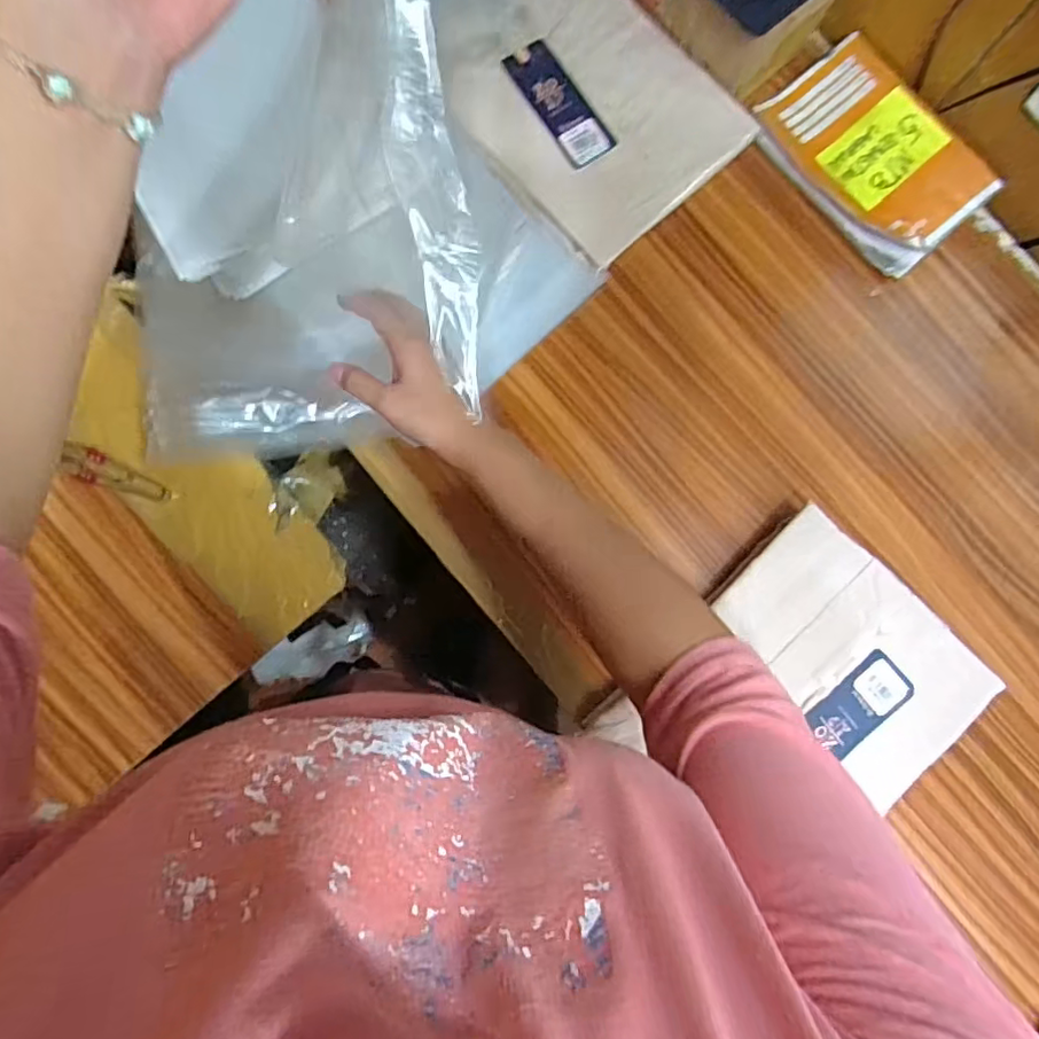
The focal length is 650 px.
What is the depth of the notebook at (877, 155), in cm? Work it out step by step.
Edge pixels: (797, 77), (947, 237)
Actual size ≈ 20.3 cm
Apparent size = sqrt((947 - 797)^2 + (237 - 77)^2) = 219 px
Depth = focal length * actual size / apparent size = 650 * 20.3 / 219 = 60.3 cm
